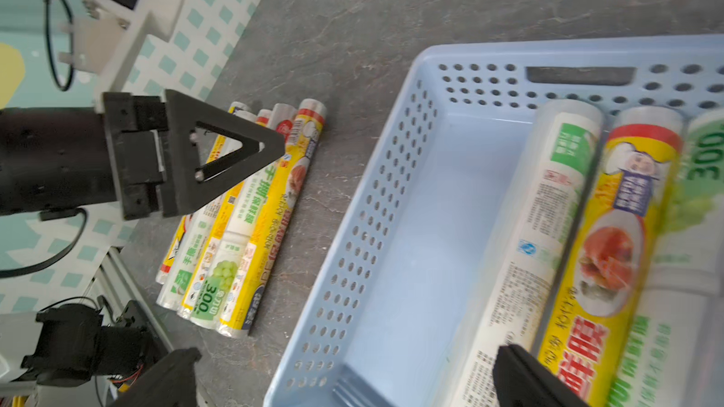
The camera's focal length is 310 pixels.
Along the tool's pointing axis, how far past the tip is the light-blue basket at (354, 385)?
approximately 12.9 cm
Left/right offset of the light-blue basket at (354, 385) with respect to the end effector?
right: 1.0 cm
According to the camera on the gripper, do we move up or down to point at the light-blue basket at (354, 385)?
down
